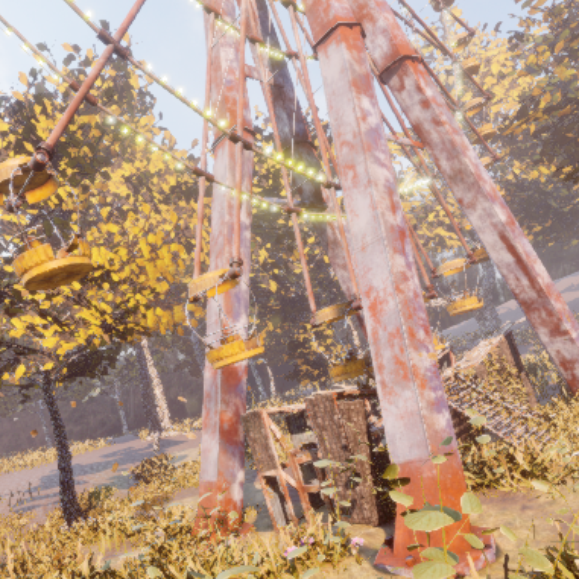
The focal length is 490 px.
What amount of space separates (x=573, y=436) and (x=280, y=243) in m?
29.6

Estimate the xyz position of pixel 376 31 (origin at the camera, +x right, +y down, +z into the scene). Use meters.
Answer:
(3.24, -9.97, 21.34)

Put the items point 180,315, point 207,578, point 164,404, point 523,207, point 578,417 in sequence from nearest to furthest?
point 207,578
point 578,417
point 180,315
point 164,404
point 523,207

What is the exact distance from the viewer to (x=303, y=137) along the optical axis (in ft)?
81.4

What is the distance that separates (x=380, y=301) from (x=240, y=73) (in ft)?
30.2

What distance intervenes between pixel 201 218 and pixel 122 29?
546 centimetres

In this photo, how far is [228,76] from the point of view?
2205 cm

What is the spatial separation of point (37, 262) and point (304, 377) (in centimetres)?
3534

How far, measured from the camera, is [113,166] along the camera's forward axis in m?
49.6

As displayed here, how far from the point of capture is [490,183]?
69.9 feet

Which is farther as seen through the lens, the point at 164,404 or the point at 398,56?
the point at 164,404

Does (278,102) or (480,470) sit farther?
(278,102)

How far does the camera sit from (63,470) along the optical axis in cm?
2067

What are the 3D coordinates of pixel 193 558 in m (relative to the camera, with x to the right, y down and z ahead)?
(-2.71, 7.61, 12.62)

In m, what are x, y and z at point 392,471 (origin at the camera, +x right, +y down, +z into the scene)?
(1.80, 3.26, 8.45)

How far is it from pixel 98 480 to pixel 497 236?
27.0 m

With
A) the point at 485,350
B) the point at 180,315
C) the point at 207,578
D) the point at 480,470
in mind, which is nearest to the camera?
the point at 207,578

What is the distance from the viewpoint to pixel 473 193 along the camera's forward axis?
69.8 feet

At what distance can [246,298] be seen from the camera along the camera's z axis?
762 inches

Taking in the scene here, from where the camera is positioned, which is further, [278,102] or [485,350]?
[278,102]

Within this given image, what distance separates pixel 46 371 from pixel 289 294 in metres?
34.8

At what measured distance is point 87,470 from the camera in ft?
112

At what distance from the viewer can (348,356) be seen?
16990mm
